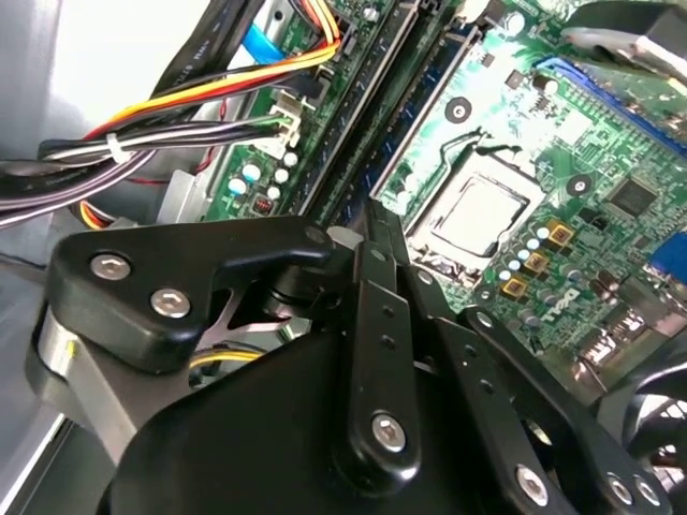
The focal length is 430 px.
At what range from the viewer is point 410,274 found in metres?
0.129

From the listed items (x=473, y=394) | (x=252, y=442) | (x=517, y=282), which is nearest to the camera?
(x=252, y=442)

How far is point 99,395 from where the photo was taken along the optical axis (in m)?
0.068

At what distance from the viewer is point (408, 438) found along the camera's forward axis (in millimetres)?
66

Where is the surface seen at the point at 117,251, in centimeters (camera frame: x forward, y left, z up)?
(7.8, 4.1, 0.0)

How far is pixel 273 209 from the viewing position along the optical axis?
20.1 cm

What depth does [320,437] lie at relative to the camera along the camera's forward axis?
6.7cm

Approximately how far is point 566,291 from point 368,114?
156 millimetres

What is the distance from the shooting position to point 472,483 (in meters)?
0.071

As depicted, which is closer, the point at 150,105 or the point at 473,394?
the point at 473,394

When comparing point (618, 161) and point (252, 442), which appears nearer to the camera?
point (252, 442)

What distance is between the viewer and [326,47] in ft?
0.463

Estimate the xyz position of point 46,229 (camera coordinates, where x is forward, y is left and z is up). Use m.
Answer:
(0.161, 0.113, 0.010)

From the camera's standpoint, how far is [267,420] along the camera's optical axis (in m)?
0.066

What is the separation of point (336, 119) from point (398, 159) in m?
0.031

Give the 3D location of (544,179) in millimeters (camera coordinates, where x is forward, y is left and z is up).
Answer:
(205, -98, 36)

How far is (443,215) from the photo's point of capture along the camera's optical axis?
0.207 meters

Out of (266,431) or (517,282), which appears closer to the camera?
(266,431)

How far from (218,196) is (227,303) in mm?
117

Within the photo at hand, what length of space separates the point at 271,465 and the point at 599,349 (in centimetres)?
26.4

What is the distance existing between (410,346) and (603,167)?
17.2cm

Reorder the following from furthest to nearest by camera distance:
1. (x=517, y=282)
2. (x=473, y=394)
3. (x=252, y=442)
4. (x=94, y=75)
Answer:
(x=517, y=282) > (x=94, y=75) > (x=473, y=394) > (x=252, y=442)

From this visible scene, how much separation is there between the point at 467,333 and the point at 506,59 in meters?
0.128
